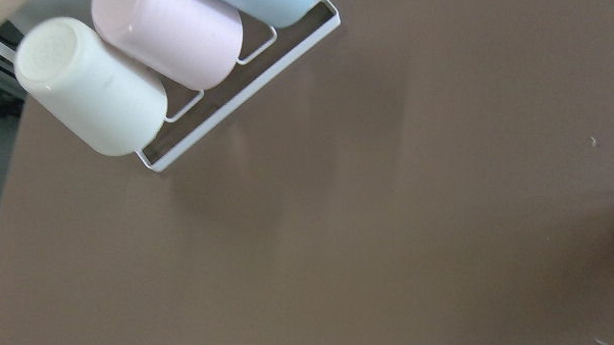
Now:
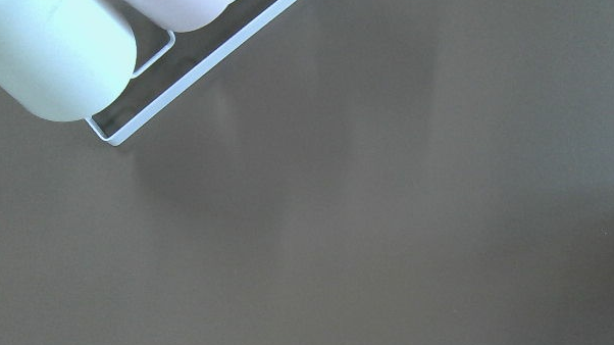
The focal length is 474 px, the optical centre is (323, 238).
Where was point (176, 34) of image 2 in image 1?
[203, 90]
